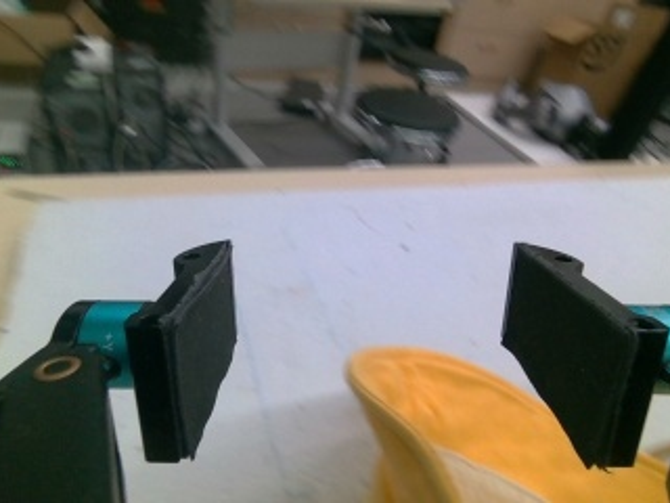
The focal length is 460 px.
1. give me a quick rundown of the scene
Two black gripper jaws are open over a white work surface, with a piece of orange fabric at the lower right. Behind it is a blurry, cluttered room with a black round-seated stool, cardboard boxes and some dark equipment on the left.
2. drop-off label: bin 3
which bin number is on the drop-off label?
The drop-off label says bin 3.
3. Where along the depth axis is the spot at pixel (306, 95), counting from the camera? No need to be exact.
96 in
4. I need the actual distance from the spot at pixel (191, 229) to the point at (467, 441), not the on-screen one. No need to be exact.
10 in
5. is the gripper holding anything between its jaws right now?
No, the jaws are open with nothing clamped between them.
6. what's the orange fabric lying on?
the white tabletop
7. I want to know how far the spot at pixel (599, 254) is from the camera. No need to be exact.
16 in
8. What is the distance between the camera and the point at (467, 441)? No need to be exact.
8 in
